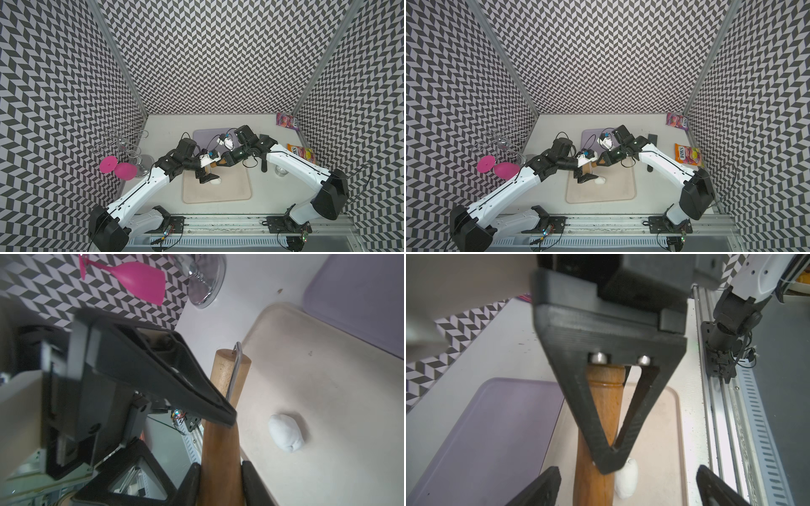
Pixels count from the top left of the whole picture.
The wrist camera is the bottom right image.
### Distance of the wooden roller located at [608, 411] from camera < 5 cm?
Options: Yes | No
No

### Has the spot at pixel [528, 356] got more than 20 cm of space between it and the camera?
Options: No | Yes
Yes

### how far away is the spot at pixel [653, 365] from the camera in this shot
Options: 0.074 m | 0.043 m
0.074 m

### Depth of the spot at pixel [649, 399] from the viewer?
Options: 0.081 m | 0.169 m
0.081 m

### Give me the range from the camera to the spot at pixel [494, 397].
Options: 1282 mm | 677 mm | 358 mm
358 mm

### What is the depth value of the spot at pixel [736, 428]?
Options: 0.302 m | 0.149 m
0.302 m

